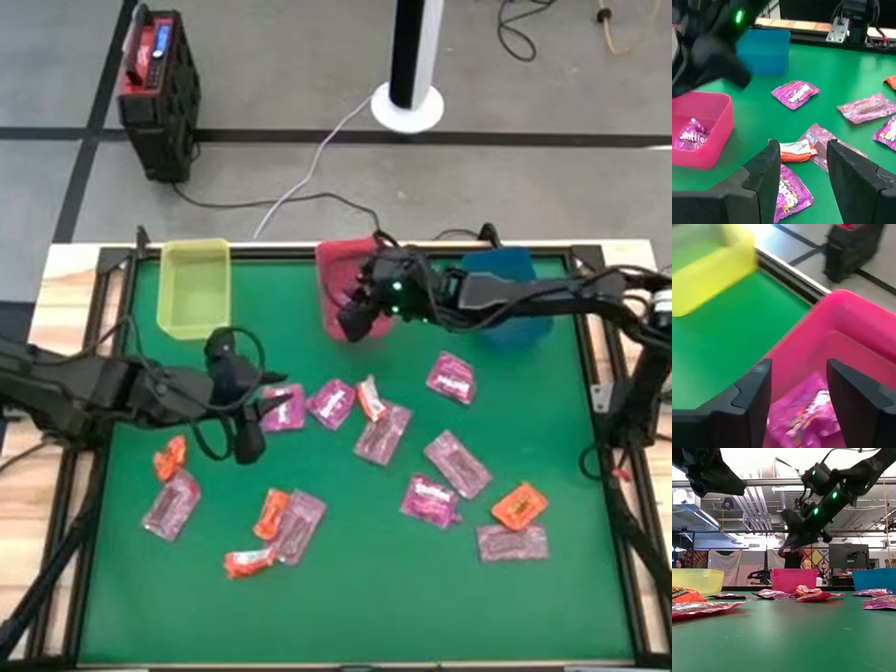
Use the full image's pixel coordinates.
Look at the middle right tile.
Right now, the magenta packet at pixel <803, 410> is 4.4in from the gripper tips.
